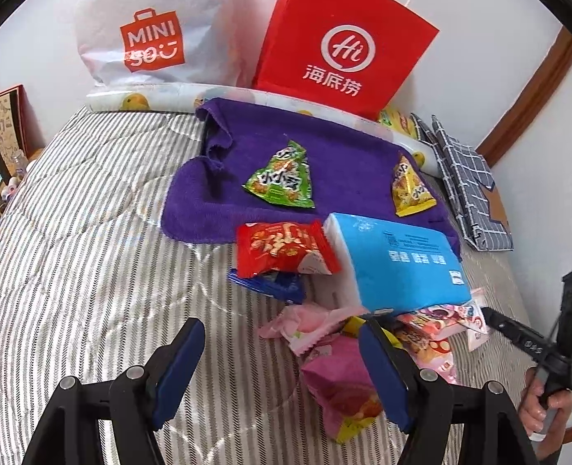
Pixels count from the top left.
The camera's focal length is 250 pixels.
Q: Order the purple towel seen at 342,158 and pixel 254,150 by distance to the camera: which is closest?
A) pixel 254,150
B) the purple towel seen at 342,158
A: A)
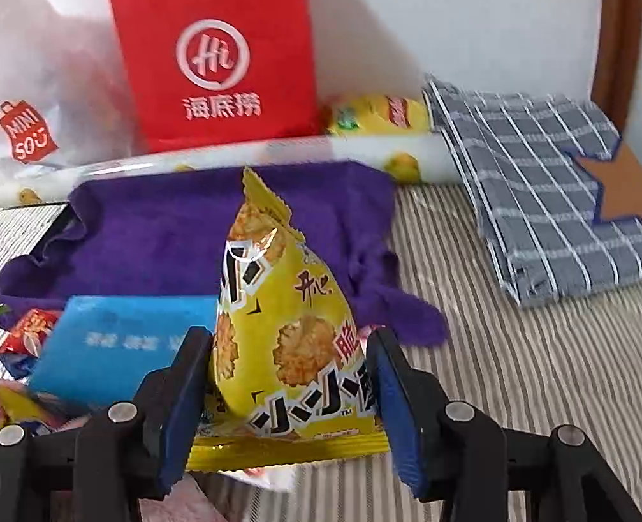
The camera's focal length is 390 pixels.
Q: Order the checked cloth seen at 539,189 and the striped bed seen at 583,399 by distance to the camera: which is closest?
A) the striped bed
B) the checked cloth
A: A)
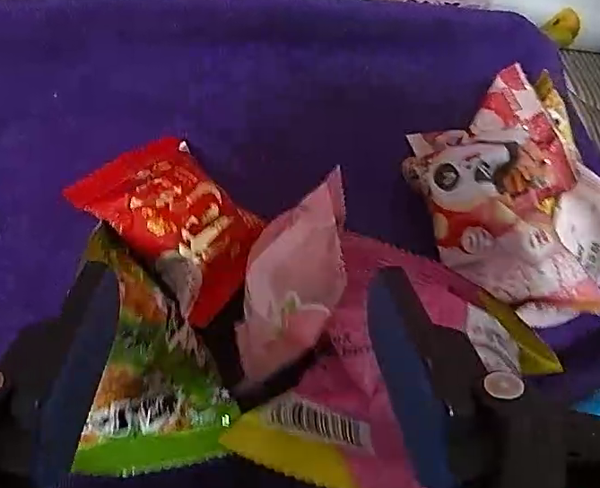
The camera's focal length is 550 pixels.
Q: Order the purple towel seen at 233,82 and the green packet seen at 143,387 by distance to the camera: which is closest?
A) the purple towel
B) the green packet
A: B)
